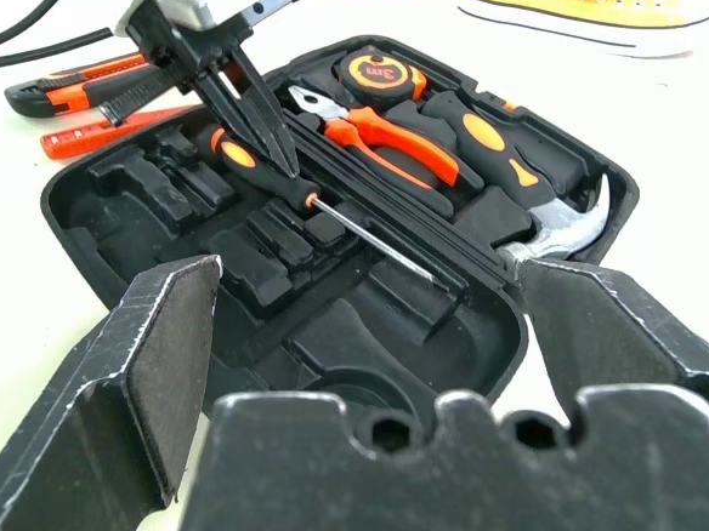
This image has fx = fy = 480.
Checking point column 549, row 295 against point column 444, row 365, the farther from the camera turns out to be point column 444, row 365.
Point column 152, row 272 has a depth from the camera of 0.079 m.
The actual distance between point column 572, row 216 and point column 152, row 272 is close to 0.273 m.
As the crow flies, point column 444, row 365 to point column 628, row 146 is 0.226 m.
